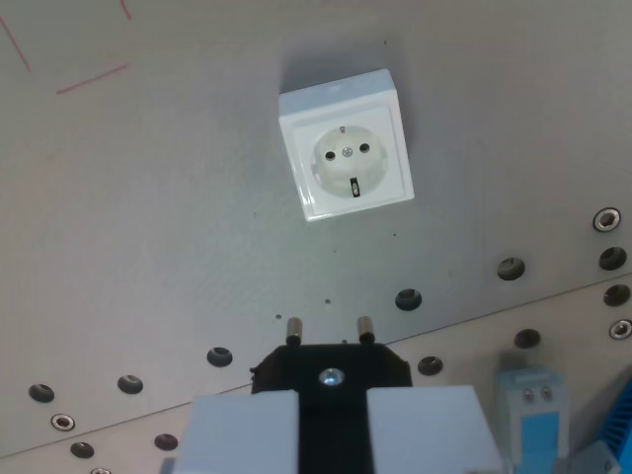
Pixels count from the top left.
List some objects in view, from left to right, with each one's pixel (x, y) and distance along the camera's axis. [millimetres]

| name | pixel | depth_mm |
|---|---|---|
| white power socket | [346, 144] | 320 |
| blue plastic part | [540, 432] | 412 |

